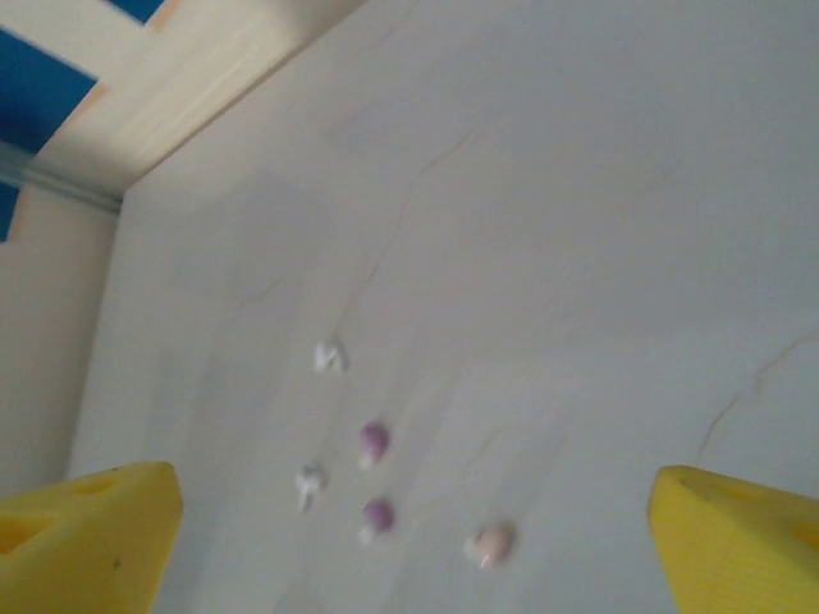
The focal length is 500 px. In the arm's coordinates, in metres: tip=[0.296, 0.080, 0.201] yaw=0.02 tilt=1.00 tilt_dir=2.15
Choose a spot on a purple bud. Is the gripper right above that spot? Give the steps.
Purple bud: pixel (373, 440)
Where the gripper would land: (672, 481)
Error right in the image: about -0.192 m
Error up in the image: about 0.026 m
Image right, in the arm's axes = (cos(yaw), sin(yaw)) = (cos(0.02), sin(0.02)) = (1.000, 0.020)
Image up, in the arm's axes = (-sin(yaw), cos(yaw)) = (-0.020, 1.000)
Move = error right * image right + error up * image up = -0.192 * (1.000, 0.020) + 0.026 * (-0.020, 1.000) = (-0.193, 0.022) m
New position = tip + move = (0.296, 0.080) + (-0.193, 0.022) = (0.103, 0.102) m
Length of the move = sqrt((-0.193)^2 + 0.022^2) = 0.194 m
Lined up (within 0.02 m)? 0.194 >= 0.02, so no
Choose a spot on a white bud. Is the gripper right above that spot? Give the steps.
White bud: pixel (329, 357)
Where the gripper would land: (672, 481)
Error right in the image: about -0.236 m
Error up in the image: about 0.092 m
Image right, in the arm's axes = (cos(yaw), sin(yaw)) = (cos(0.02), sin(0.02)) = (1.000, 0.020)
Image up, in the arm's axes = (-sin(yaw), cos(yaw)) = (-0.020, 1.000)
Move = error right * image right + error up * image up = -0.236 * (1.000, 0.020) + 0.092 * (-0.020, 1.000) = (-0.238, 0.087) m
New position = tip + move = (0.296, 0.080) + (-0.238, 0.087) = (0.058, 0.167) m
Length of the move = sqrt((-0.238)^2 + 0.087^2) = 0.253 m
Lined up (within 0.02 m)? 0.253 >= 0.02, so no
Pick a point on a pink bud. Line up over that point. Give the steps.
Pink bud: pixel (492, 544)
Where the gripper would land: (672, 481)
Error right in the image: about -0.099 m
Error up in the image: about -0.034 m
Image right, in the arm's axes = (cos(yaw), sin(yaw)) = (cos(0.02), sin(0.02)) = (1.000, 0.020)
Image up, in the arm's axes = (-sin(yaw), cos(yaw)) = (-0.020, 1.000)
Move = error right * image right + error up * image up = -0.099 * (1.000, 0.020) + (-0.034) * (-0.020, 1.000) = (-0.098, -0.036) m
New position = tip + move = (0.296, 0.080) + (-0.098, -0.036) = (0.198, 0.044) m
Length of the move = sqrt((-0.098)^2 + (-0.036)^2) = 0.104 m
Already lined up (within 0.02 m)? 0.104 >= 0.02, so no
